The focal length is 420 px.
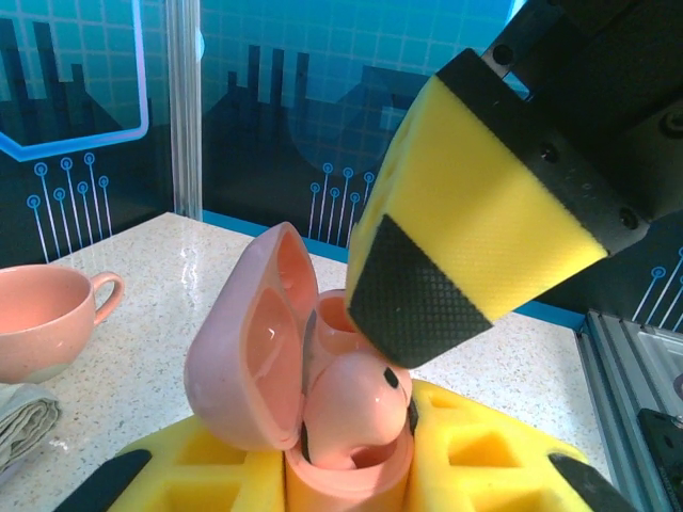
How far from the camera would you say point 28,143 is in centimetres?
51.0

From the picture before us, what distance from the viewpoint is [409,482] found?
0.204 feet

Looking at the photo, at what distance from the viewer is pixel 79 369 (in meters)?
0.406

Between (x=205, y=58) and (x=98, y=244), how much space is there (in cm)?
35.3

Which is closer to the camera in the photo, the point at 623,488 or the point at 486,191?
the point at 486,191

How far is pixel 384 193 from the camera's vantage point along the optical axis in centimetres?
8.7

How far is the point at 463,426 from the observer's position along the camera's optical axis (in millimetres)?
67

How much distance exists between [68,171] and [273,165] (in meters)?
0.308

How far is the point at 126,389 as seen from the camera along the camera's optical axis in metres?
0.391

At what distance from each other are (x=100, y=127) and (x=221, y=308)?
66.0 centimetres

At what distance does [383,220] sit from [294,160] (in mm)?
666

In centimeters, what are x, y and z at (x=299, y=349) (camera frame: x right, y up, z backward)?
(-0.8, -1.8, -7.8)

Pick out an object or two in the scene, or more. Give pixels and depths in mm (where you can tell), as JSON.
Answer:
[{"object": "pink cup", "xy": [42, 319]}, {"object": "open pink case", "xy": [251, 340], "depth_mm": 61}]

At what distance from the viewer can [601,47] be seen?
87 millimetres

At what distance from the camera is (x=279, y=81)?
67.1cm

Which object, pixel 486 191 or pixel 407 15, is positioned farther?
pixel 407 15

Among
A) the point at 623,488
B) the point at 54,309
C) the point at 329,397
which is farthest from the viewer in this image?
the point at 54,309

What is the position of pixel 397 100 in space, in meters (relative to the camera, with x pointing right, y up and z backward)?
(0.084, 0.232, -0.623)
